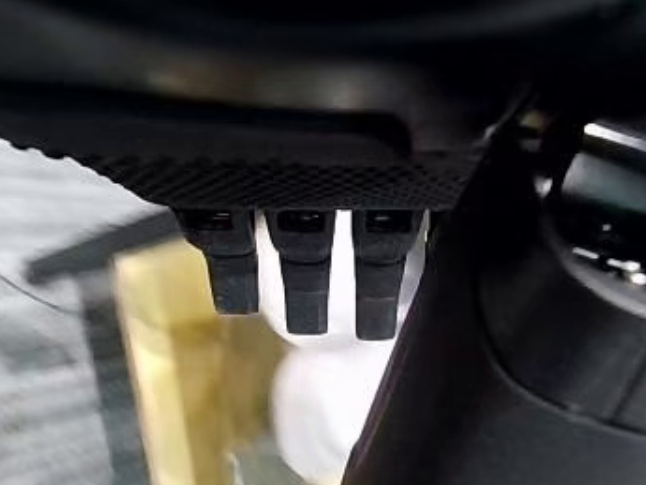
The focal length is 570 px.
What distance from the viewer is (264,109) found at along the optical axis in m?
0.06

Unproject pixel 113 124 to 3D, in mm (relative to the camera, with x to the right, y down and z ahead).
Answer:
(-22, -12, 63)

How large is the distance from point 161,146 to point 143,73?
1.0 centimetres

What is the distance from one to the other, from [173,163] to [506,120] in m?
0.04

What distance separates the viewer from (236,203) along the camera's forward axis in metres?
0.09

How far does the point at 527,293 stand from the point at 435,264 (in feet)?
0.04

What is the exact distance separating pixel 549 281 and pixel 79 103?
0.166 feet

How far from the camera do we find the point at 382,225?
0.12 m

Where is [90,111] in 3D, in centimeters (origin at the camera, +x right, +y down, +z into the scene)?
(-2.4, -1.3, 6.1)

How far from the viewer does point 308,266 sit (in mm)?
154

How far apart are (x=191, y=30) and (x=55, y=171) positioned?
1.731 feet

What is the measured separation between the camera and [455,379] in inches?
2.48

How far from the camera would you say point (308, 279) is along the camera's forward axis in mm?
160

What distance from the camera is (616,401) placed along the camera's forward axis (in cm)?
5.5

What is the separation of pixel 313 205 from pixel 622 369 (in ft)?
0.16

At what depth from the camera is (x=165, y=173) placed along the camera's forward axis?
0.08 meters

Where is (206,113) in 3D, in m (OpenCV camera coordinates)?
(-0.012, -0.013, 0.061)

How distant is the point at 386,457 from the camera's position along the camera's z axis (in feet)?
0.24
